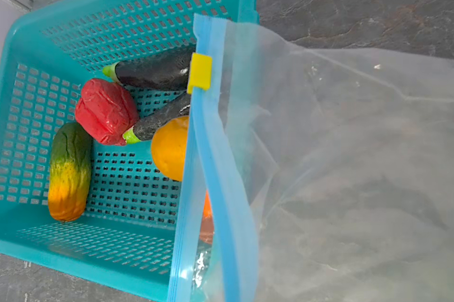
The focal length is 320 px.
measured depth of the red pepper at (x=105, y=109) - 37.0 cm
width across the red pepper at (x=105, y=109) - 7.3 cm
